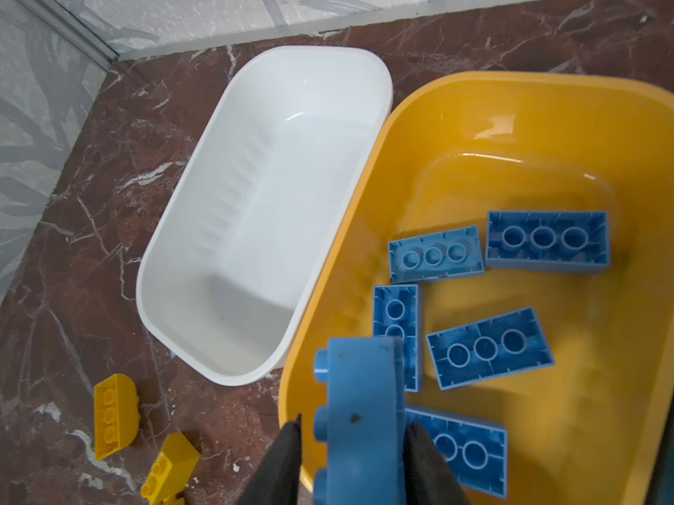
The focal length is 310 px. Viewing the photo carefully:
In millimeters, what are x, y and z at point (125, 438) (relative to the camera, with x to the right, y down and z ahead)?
(-191, 158, 284)

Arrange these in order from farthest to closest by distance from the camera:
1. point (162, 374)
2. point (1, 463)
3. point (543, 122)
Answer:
1. point (1, 463)
2. point (162, 374)
3. point (543, 122)

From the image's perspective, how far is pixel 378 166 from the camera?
7.88 inches

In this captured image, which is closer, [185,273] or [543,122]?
[543,122]

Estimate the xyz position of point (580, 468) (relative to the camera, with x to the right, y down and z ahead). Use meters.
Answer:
(0.120, 0.099, 0.145)

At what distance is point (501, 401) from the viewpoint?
186 mm

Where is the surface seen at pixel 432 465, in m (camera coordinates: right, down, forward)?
(0.022, 0.047, 0.070)

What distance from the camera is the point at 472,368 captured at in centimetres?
18.1

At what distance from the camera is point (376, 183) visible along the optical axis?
0.204 meters

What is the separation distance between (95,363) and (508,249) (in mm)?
430

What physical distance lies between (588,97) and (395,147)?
0.353 ft

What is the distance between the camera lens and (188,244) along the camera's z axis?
28.8 cm

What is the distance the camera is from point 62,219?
0.472 metres

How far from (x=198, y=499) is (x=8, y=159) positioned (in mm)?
588

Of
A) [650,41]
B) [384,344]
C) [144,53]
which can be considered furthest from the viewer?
[144,53]

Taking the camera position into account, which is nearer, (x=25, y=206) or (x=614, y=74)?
(x=614, y=74)

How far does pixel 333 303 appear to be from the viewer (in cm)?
19.9

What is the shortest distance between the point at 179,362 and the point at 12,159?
490 mm

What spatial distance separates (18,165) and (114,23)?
26.8cm

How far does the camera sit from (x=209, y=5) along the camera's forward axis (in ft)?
1.418

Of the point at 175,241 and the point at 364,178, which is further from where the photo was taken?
the point at 175,241

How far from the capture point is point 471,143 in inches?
8.99

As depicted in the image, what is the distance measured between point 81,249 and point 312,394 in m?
0.413
